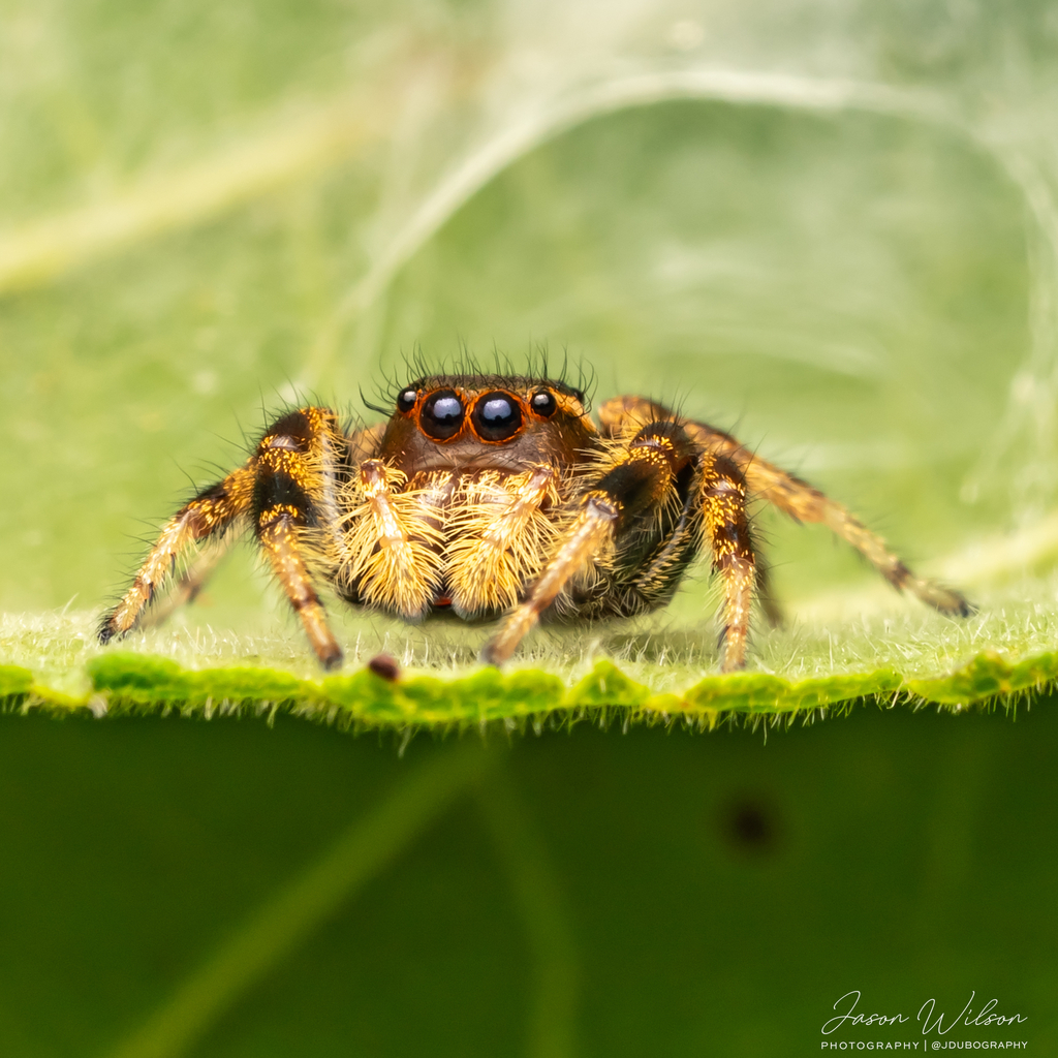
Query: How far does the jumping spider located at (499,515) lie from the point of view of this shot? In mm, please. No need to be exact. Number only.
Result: 29
